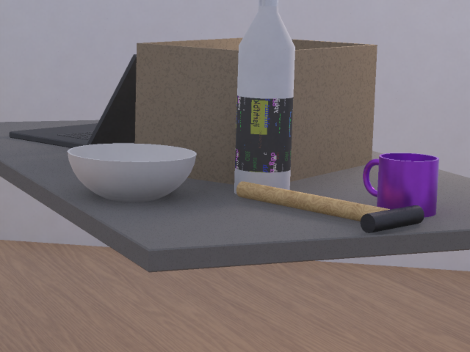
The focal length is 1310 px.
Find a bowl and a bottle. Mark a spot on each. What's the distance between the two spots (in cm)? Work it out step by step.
Bowl: at (131, 174), depth ≈ 191.2 cm
Bottle: at (265, 101), depth ≈ 201.4 cm
Gap across the image ≈ 22.7 cm
Depth gap = 201.4 - 191.2 = 10.2 cm
Straight-line distance = sqrt(gap across the image^2 + depth gap^2) = sqrt(22.7^2 + 10.2^2) = 24.9 cm
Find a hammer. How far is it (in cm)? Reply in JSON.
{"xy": [335, 207], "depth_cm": 188.7}
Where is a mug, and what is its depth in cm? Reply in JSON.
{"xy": [405, 181], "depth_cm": 190.5}
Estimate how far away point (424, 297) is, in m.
4.70
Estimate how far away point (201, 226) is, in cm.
179.9
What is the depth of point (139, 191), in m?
1.94
